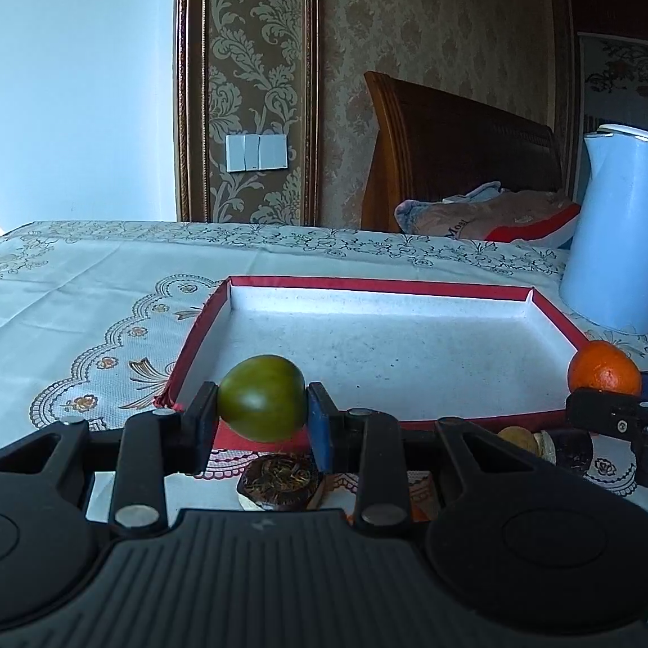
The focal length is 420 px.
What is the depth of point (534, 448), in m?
0.168
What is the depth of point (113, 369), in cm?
31.3
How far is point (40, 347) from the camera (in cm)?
33.2
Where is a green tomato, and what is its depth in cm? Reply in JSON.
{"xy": [262, 396], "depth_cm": 14.0}
